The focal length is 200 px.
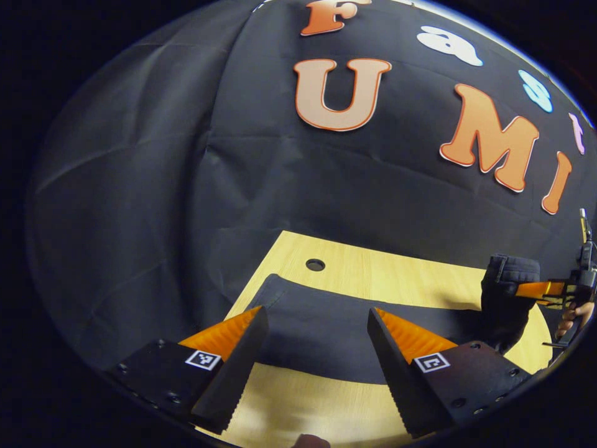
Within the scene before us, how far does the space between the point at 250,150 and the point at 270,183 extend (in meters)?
0.148

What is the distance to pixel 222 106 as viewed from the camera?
0.547 meters

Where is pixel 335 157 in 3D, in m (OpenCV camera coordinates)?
(0.107, -0.229, 0.559)

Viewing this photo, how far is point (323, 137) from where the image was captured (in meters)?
0.539

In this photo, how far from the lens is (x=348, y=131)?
0.503m

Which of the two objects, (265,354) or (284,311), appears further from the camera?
(284,311)

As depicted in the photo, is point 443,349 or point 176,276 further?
point 176,276

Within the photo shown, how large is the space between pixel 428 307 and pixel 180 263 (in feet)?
2.733

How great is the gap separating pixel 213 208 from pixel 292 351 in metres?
0.631

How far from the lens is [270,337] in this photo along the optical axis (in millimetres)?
323

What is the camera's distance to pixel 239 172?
2.220 feet

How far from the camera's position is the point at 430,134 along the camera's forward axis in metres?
0.410

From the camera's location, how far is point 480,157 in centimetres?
36.5

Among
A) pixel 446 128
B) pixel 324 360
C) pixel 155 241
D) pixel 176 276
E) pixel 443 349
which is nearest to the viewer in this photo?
pixel 443 349

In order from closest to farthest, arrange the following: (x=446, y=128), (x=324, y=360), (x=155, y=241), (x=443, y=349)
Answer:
(x=443, y=349)
(x=324, y=360)
(x=446, y=128)
(x=155, y=241)

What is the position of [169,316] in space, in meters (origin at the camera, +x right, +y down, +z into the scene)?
(-0.527, 0.404, 0.587)

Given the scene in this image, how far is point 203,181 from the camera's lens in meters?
0.662

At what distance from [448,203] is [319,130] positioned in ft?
1.550

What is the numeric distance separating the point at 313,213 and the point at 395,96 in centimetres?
50.7

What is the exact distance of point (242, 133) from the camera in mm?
595

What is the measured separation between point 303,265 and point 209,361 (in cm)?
51.1

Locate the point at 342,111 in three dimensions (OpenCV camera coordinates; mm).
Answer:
(117, -367, 477)
